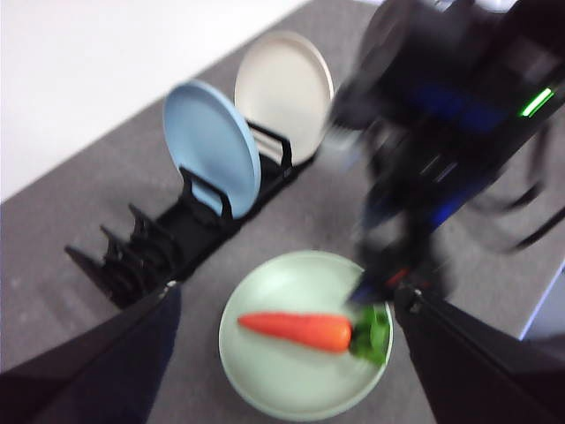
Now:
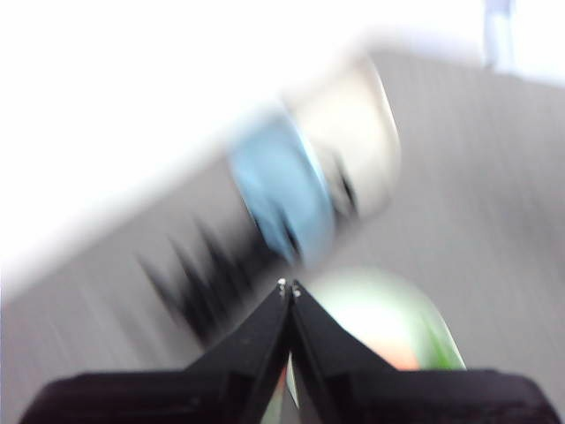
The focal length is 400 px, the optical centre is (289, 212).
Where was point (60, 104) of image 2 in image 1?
out of view
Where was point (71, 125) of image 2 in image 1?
out of view
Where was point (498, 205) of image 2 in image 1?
hidden
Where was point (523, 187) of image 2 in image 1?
hidden
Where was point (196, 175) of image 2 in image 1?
[126, 123]
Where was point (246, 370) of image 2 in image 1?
on the gripper
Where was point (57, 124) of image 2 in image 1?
out of view
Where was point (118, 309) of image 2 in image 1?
[41, 273]
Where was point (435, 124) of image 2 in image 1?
hidden
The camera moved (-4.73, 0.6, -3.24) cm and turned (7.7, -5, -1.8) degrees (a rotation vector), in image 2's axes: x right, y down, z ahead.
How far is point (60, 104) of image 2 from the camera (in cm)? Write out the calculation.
Same point in image 1: out of view, so can't triangulate
Depth ≈ 68.0 cm
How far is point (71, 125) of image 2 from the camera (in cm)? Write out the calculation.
Same point in image 1: out of view, so can't triangulate
Depth ≈ 70.6 cm
